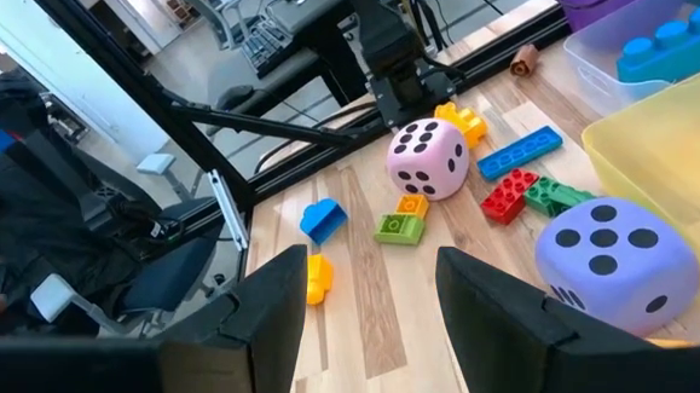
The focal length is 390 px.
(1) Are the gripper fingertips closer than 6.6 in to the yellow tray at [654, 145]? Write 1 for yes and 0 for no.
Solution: 0
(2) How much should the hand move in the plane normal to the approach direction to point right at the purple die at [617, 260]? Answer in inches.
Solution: To center the purple die at [617, 260] on the tool axis, the gripper moves 7.2 in right and 3.3 in down.
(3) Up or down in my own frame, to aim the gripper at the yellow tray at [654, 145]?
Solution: In the gripper frame, pointing straight at the yellow tray at [654, 145] requires the gripper to move down.
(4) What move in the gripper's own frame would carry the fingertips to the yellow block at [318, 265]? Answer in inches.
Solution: Approximately 1.4 in left, 8.0 in down and 13.4 in forward.
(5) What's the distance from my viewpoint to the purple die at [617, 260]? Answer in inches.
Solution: The purple die at [617, 260] sits about 10.7 in away.
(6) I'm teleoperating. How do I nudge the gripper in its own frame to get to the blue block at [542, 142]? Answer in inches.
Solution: Measured from the fingertips in the gripper's own frame, the blue block at [542, 142] lies 9.1 in right, 1.9 in down and 14.3 in forward.
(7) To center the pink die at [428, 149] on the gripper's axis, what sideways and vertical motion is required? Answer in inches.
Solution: Aligning the claw with the pink die at [428, 149] in the gripper's own frame takes 3.8 in right and 2.3 in down.
